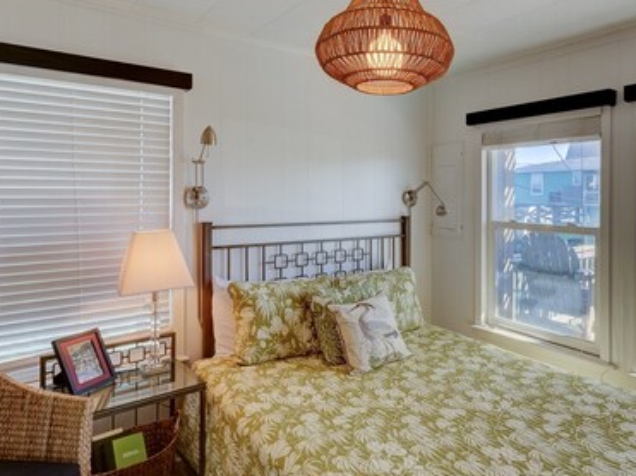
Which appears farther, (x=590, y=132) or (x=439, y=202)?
(x=439, y=202)

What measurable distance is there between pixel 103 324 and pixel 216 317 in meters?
0.55

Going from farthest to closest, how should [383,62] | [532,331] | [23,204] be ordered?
[532,331], [23,204], [383,62]

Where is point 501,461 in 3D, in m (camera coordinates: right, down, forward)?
(0.63, 0.76, 1.60)

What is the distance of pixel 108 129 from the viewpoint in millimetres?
2699

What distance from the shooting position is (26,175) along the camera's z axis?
2.54 meters

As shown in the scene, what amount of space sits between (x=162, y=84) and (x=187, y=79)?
14 cm

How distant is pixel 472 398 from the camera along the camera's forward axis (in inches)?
82.5

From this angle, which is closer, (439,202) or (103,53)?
(103,53)

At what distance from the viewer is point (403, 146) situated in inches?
144

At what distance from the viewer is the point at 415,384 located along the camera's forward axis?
2.28m

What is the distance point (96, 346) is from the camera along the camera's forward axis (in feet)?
7.98

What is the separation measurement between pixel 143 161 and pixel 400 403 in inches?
72.1

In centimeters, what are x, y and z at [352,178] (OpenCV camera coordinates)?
(26, -42, 344)

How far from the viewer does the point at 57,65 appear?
8.29 feet

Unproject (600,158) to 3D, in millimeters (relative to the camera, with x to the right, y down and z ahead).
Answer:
(1663, -468, 2594)

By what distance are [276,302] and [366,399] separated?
2.57ft

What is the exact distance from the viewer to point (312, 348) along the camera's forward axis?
106 inches

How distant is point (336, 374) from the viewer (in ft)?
7.97

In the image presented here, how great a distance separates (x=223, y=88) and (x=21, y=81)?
3.13 ft

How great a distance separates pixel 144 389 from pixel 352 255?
1563 mm

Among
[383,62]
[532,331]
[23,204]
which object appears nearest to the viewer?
[383,62]

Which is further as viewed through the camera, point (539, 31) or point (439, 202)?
point (439, 202)
